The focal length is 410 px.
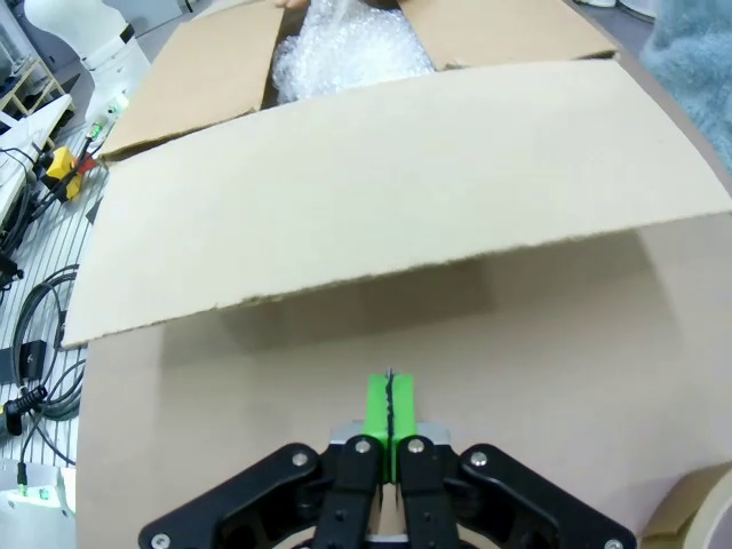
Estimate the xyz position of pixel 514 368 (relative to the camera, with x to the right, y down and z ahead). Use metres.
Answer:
(0.087, 0.050, 0.226)

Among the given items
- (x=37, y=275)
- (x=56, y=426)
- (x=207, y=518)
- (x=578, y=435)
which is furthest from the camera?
(x=37, y=275)

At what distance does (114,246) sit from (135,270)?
2.8 cm

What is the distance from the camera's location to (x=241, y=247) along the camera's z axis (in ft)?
0.557

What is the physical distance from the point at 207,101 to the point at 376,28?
0.570 feet

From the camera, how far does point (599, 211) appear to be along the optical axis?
0.481ft

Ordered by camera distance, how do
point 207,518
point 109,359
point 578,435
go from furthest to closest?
1. point 109,359
2. point 578,435
3. point 207,518

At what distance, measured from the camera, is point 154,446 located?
0.774ft

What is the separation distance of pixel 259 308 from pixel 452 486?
8.17 inches

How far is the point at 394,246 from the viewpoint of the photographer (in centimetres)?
15.5

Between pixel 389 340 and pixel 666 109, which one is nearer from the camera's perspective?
pixel 389 340

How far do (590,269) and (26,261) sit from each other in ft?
2.876

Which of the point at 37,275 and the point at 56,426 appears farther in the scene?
the point at 37,275

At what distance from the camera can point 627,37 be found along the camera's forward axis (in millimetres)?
1846

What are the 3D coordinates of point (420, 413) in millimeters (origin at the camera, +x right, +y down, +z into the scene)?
(31, 74, 224)

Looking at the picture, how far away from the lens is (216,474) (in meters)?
0.222

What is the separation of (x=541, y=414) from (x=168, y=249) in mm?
217

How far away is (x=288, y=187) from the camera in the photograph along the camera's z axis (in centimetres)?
18.2

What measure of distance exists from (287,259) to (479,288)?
14.0cm

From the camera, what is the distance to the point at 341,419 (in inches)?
9.03

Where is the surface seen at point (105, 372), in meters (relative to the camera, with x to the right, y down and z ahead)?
(-0.206, 0.069, 0.271)

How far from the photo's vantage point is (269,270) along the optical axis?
161mm

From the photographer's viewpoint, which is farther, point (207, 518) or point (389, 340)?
point (389, 340)
